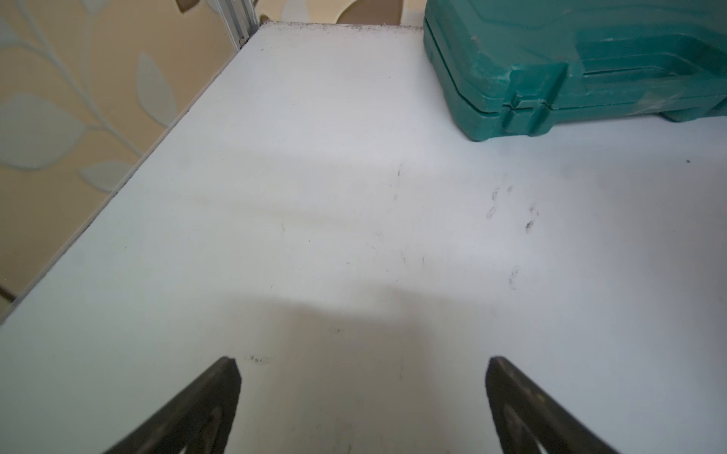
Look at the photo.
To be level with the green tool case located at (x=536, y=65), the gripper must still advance 5in.
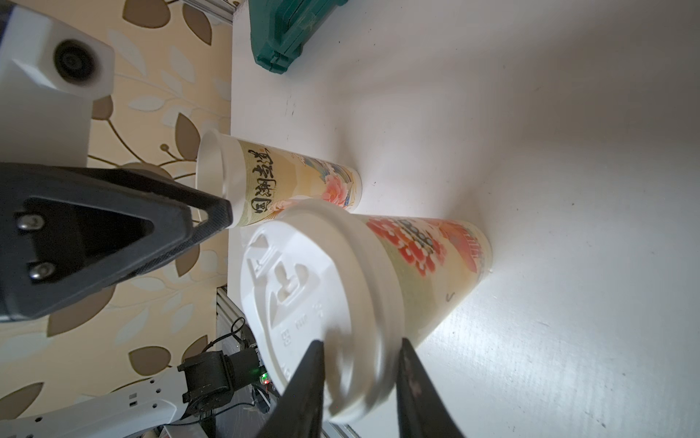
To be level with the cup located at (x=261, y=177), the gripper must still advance 6in.
